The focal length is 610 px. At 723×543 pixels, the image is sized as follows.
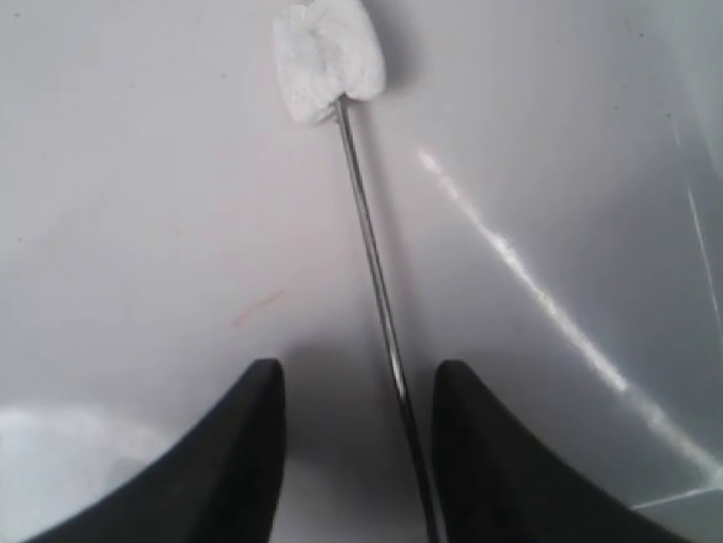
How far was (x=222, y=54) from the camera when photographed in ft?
0.45

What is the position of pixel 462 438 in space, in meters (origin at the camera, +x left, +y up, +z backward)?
(-0.016, -0.026, -0.097)

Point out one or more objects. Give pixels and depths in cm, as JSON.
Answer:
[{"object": "thin straight grey metal skewer", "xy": [378, 277], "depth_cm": 13.1}]

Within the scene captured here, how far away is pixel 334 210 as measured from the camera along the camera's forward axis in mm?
135

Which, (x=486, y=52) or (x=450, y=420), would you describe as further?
(x=486, y=52)

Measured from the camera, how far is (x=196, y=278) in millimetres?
132

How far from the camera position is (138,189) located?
0.13 metres

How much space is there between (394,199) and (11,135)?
0.09 metres

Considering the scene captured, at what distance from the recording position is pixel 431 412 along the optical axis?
130 mm

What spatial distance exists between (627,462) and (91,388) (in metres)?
0.11

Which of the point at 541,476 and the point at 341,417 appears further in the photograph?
the point at 341,417

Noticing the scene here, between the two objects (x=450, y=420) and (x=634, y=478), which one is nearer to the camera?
(x=450, y=420)

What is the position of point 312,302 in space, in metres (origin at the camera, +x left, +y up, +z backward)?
(0.011, -0.007, -0.132)

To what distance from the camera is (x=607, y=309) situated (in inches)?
5.28

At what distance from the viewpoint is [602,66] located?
0.14 m

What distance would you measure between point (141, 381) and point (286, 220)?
0.05 meters

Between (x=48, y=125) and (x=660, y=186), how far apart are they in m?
0.14

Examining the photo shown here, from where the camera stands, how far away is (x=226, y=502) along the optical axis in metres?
0.08
